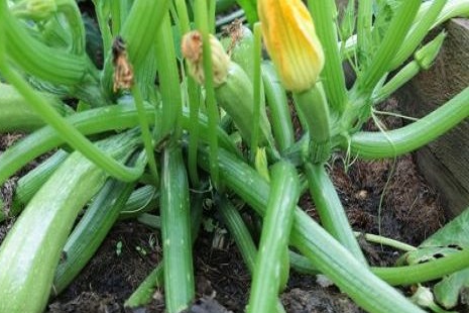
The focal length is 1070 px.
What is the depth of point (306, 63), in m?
0.811
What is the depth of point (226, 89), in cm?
87.4
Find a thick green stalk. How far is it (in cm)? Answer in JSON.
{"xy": [337, 262], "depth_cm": 84.3}
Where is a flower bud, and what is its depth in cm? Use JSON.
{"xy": [198, 60], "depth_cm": 82.4}
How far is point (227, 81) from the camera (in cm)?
87.1
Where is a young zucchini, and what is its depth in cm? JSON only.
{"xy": [41, 240], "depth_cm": 86.0}
